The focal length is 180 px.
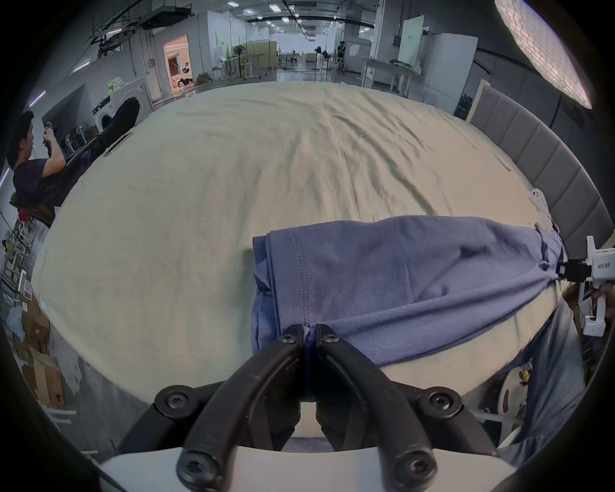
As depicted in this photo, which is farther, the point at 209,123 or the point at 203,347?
the point at 209,123

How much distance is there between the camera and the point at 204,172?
8.39 inches

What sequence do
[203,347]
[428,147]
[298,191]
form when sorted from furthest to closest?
[428,147]
[298,191]
[203,347]

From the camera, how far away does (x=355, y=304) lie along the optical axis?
0.422 feet

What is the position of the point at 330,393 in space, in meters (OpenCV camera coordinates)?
(0.011, 0.069, 0.068)

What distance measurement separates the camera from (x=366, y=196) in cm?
19.8

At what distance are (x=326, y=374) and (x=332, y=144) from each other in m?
0.292

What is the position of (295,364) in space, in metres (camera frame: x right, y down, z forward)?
(-0.006, 0.056, 0.076)

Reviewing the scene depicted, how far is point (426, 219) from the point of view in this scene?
0.166m

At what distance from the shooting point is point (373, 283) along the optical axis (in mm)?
137

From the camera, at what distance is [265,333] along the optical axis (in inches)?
4.65

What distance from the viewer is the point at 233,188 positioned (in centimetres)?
19.5

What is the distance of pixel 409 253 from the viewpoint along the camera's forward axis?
5.86 inches

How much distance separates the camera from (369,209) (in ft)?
0.615

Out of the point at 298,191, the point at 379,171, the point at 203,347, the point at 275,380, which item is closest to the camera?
the point at 275,380

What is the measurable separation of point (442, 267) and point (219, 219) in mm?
229

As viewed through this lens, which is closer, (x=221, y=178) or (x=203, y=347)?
(x=203, y=347)

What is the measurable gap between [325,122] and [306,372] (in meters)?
0.392

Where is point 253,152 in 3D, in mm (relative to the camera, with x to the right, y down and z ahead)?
(-80, -139, 238)

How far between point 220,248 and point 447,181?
1.145ft

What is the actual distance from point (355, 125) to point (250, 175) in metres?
0.254

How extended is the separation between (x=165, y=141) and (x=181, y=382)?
45.9 cm
